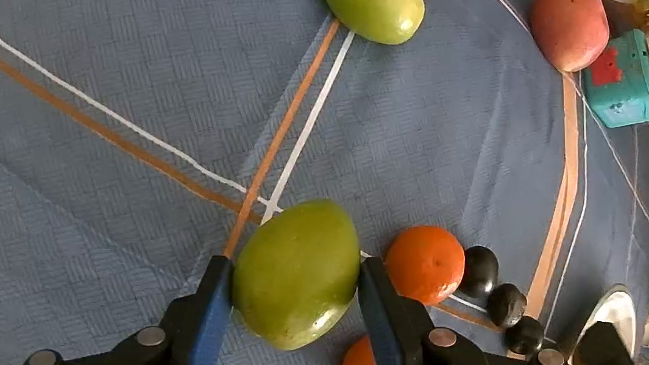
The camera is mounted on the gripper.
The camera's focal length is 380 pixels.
[request] If the wrist camera rolled 180 degrees about its lens axis, on which side of the green fruit seen at column 297, row 272 would the orange seen at column 425, row 259 appear, right or left?
[reply] Left
[request] Sweeping your eyes across from the right edge, would the small dark fruit seen at column 479, row 278 be seen before or after the midpoint?
[reply] Before
[request] Imagine looking back at the camera from the far side of the scene. Would the green fruit seen at column 297, row 272 be on your right or left compared to the small dark fruit seen at column 479, row 278?
[reply] Right
